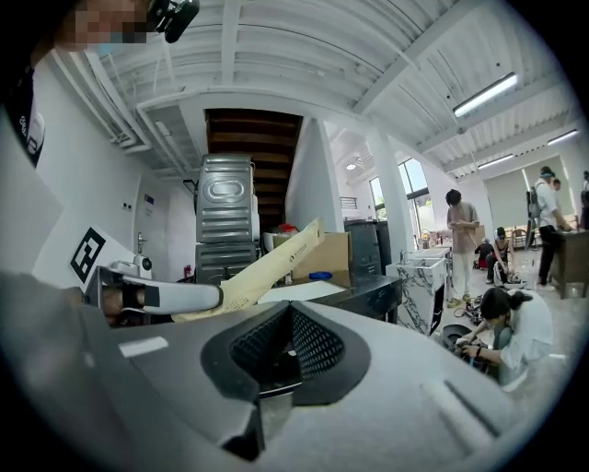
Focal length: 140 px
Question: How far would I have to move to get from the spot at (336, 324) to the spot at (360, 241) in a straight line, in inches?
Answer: 64.3in

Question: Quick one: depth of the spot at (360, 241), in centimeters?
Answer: 151.6cm

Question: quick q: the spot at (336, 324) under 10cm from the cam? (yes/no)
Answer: yes

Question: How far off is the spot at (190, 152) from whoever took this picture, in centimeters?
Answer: 189.8cm

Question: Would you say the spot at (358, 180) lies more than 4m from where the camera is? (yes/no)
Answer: yes

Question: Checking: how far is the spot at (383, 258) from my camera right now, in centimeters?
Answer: 176.7cm

